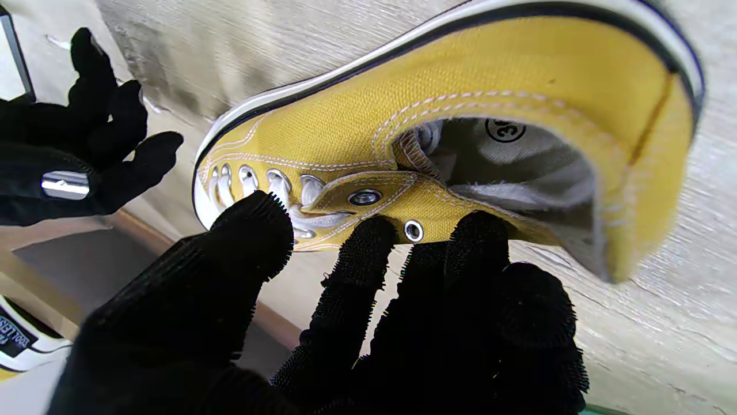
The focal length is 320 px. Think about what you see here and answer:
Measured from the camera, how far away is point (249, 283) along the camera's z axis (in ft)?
0.247

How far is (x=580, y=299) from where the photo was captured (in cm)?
14.6

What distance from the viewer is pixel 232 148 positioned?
5.76 inches

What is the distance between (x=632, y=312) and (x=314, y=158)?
0.150m

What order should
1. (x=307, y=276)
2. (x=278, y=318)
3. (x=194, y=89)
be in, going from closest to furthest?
(x=194, y=89) < (x=307, y=276) < (x=278, y=318)

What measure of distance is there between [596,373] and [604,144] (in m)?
0.166

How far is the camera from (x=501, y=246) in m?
0.089

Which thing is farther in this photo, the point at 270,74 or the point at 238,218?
the point at 270,74

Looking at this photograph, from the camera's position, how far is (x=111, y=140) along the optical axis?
18.5 centimetres

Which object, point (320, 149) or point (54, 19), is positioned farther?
point (54, 19)

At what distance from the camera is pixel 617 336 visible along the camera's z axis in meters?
0.149

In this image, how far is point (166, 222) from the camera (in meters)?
0.505

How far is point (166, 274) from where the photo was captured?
0.209 feet

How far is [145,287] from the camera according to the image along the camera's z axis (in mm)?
61

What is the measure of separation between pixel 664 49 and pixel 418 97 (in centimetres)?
5.4

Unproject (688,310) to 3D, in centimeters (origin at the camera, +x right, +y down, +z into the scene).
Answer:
(12.7, 3.5, 12.0)

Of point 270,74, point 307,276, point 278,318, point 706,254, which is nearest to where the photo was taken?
point 706,254

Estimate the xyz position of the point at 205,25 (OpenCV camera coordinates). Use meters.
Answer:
(-0.076, -0.095, 0.153)

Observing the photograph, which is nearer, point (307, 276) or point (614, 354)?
point (614, 354)

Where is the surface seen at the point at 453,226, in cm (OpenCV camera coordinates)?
(3.2, 0.2, 10.9)

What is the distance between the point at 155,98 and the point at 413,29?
217 millimetres

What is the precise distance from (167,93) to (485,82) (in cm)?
22.5

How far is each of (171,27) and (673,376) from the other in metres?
0.308
